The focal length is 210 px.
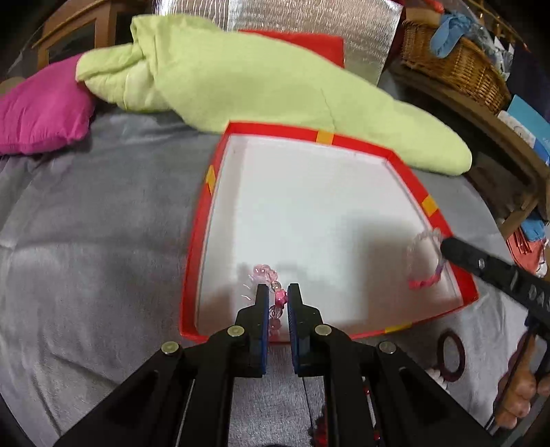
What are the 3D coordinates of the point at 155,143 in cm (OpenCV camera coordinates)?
(-18.4, -14.3, 26.5)

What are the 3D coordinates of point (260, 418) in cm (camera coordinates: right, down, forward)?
(-0.9, 11.2, 9.4)

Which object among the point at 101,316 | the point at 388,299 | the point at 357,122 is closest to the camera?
the point at 101,316

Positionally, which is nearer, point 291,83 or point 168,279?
point 168,279

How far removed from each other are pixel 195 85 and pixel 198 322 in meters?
0.278

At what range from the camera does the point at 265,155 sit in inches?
9.93

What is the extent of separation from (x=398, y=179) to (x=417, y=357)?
25.0 cm

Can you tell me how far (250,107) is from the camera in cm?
26.0

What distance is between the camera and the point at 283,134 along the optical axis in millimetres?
267

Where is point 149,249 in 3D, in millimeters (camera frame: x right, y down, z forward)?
(-105, 11, 154)

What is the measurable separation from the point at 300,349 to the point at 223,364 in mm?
29

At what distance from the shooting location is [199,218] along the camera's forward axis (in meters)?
0.149

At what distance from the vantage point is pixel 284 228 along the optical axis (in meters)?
0.185

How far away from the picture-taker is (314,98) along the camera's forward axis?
0.264 metres

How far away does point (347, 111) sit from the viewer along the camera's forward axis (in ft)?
0.920

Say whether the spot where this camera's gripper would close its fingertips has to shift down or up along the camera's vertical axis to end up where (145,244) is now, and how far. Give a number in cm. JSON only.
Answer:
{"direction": "up", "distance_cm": 2.8}

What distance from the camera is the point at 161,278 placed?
14.3 centimetres

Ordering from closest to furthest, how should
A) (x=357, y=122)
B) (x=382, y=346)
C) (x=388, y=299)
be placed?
(x=382, y=346)
(x=388, y=299)
(x=357, y=122)

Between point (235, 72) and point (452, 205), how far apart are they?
1.410ft

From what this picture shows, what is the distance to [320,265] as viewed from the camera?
166mm

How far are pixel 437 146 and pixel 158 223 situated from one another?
48.9cm

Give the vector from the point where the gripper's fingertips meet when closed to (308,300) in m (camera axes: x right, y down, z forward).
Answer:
(0.025, 0.012, 0.017)

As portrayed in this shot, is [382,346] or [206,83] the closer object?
[382,346]

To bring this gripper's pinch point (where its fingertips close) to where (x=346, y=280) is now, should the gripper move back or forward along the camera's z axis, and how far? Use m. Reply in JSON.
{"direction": "forward", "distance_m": 0.030}

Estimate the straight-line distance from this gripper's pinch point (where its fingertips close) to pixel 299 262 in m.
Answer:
0.043

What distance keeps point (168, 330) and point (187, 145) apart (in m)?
0.242

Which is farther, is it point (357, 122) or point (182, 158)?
point (357, 122)
